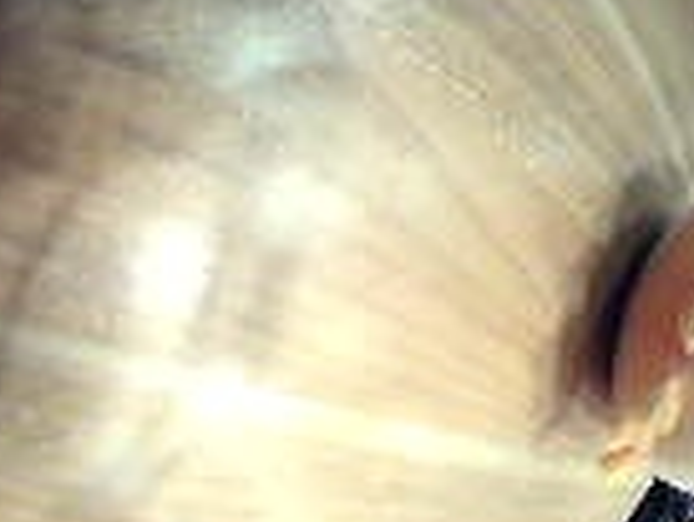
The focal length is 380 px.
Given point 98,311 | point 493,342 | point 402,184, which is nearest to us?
point 98,311

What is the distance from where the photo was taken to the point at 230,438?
75 mm

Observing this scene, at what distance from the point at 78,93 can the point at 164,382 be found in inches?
2.18

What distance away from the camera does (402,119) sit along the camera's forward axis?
0.263 ft

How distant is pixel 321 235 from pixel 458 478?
9.8 centimetres

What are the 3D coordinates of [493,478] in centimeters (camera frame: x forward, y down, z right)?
(12.8, 7.9, 5.9)

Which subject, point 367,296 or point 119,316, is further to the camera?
point 367,296

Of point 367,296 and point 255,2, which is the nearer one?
point 255,2

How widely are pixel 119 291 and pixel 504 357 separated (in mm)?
105

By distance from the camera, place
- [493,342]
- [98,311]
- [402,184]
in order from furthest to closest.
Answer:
[493,342], [402,184], [98,311]

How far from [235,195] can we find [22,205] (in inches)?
1.47

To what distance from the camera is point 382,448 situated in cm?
9.6

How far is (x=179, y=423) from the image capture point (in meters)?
0.069

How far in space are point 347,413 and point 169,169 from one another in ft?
0.219

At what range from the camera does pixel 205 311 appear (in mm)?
68

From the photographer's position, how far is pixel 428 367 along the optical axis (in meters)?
0.097

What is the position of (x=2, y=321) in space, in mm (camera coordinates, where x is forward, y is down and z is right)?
(50, 8, -60)

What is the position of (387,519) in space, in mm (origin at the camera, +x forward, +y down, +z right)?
(105, 81, 16)

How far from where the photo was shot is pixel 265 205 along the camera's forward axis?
0.230 ft

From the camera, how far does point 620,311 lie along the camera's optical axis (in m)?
0.144

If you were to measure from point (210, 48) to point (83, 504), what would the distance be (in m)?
0.098

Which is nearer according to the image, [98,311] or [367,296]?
[98,311]

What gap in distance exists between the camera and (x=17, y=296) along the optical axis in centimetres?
5.1
